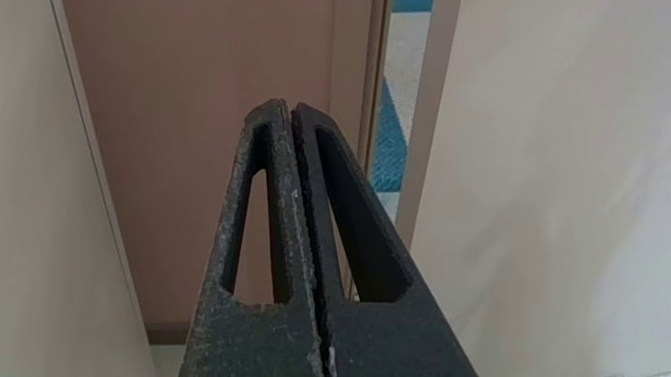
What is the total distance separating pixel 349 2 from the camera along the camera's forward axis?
0.618 m

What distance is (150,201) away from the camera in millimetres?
755

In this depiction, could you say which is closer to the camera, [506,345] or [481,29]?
[481,29]

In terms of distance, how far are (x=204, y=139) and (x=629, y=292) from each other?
0.578 metres

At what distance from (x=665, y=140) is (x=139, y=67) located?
1.800 feet

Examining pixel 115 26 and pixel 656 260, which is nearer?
pixel 115 26

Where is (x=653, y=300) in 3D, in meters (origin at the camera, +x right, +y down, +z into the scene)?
(0.411, 0.145, 0.881)

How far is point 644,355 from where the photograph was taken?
3.198 feet

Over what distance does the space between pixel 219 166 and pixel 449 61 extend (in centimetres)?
32.3

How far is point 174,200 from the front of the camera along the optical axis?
763 mm

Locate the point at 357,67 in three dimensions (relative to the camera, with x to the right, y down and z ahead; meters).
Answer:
(0.022, -0.132, 0.661)

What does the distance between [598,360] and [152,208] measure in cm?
67.4

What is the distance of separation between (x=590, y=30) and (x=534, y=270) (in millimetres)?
320

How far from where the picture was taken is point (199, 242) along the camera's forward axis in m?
0.826

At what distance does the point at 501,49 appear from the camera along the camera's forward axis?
0.546 meters

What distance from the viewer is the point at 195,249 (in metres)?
0.830

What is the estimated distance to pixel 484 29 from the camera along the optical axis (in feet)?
1.735

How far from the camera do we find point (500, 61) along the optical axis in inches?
21.77

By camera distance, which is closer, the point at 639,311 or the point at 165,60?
the point at 165,60

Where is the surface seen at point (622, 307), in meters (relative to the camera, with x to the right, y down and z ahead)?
(0.370, 0.153, 0.874)

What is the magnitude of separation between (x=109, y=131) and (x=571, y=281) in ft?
1.925
